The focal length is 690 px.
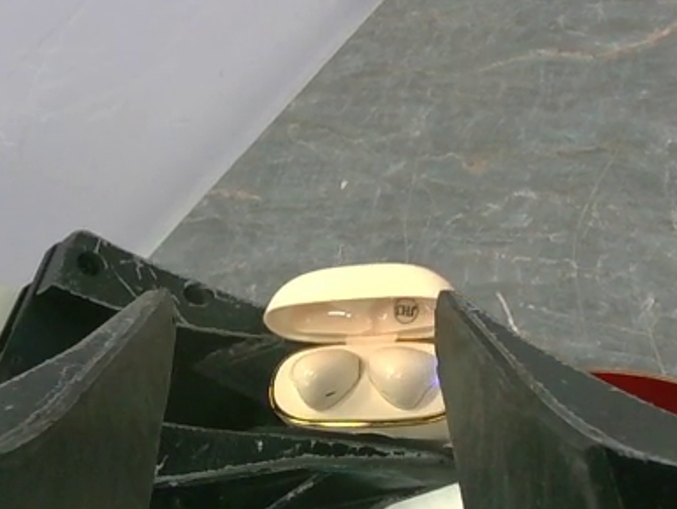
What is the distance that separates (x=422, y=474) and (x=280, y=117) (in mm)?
622

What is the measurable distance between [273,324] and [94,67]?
0.570m

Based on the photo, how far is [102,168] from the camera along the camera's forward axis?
71.3cm

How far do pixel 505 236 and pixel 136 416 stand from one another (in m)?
0.453

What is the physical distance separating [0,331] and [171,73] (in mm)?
584

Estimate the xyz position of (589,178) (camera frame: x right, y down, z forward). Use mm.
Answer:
(196, -60, 541)

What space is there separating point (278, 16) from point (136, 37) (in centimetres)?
19.2

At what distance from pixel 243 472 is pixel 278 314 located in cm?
4.1

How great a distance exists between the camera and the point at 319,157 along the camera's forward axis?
688mm

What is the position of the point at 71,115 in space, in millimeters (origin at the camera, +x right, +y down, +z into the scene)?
(-268, -139, 670)

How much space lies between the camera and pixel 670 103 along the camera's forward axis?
1.819 ft

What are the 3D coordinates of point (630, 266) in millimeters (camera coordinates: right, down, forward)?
(202, 8, 483)

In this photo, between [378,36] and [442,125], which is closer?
[442,125]

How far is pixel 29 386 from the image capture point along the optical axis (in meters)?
0.093

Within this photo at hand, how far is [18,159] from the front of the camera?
2.119ft

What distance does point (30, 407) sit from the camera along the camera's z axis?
0.282 ft

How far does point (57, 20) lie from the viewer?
2.055 ft

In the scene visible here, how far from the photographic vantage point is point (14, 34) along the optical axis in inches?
23.79

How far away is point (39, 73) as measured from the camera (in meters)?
0.633

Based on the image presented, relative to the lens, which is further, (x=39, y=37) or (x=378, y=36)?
(x=378, y=36)

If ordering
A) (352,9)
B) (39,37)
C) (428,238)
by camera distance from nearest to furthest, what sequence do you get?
(428,238)
(39,37)
(352,9)

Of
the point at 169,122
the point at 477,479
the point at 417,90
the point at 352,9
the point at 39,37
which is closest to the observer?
the point at 477,479

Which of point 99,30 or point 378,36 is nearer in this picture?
point 99,30
